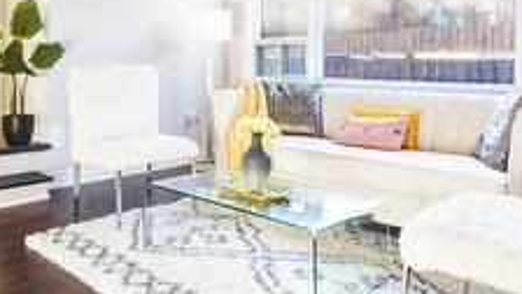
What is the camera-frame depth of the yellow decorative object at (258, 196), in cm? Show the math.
Opposite edges: (220, 192), (288, 197)
True span across the view ≈ 31.7 cm
Apparent span = sqrt((288 - 220)^2 + (197 - 192)^2) = 68 px
Focal length ≈ 540 px
Depth = focal length * true span / apparent span = 540 * 31.7 / 68 = 251.7 cm
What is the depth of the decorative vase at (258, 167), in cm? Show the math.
Opposite edges: (256, 132), (256, 194)
True span across the view ≈ 29.0 cm
Apparent span = 194 - 132 = 62 px
Depth = focal length * true span / apparent span = 540 * 29.0 / 62 = 252.6 cm
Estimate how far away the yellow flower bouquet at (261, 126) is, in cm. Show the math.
Opposite edges: (236, 124), (280, 129)
True span across the view ≈ 20.4 cm
Apparent span = sqrt((280 - 236)^2 + (129 - 124)^2) = 44 px
Depth = focal length * true span / apparent span = 540 * 20.4 / 44 = 250.4 cm
